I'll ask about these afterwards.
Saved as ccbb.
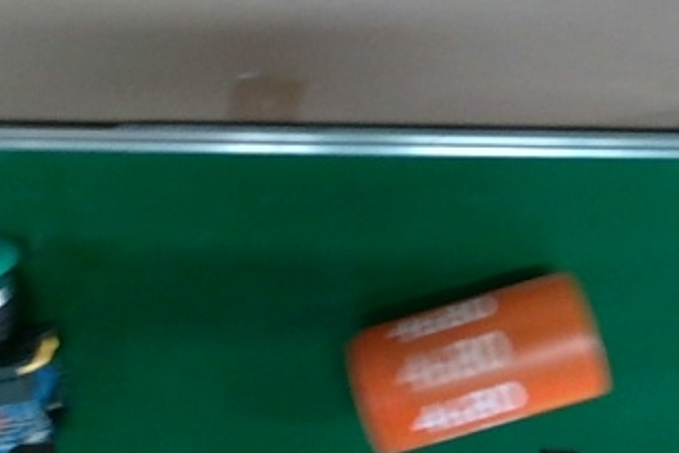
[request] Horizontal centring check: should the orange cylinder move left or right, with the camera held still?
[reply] left
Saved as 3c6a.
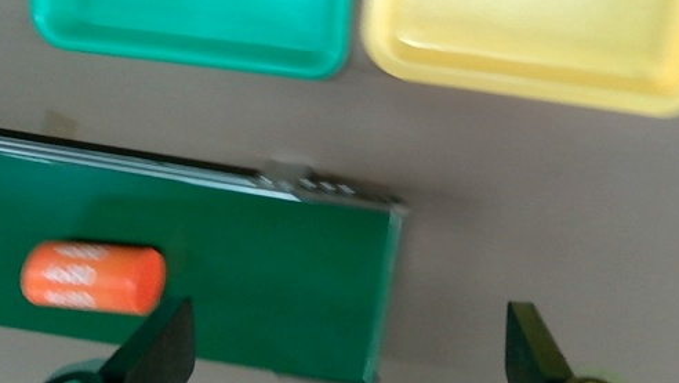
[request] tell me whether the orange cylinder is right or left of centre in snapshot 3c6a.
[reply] left
